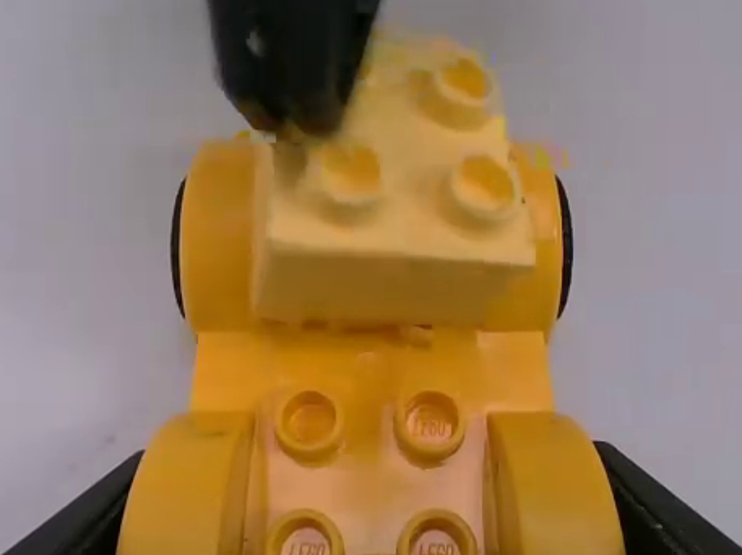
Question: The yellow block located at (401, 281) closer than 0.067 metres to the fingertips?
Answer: Yes.

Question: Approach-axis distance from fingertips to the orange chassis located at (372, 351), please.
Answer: Close to 0.7 centimetres.

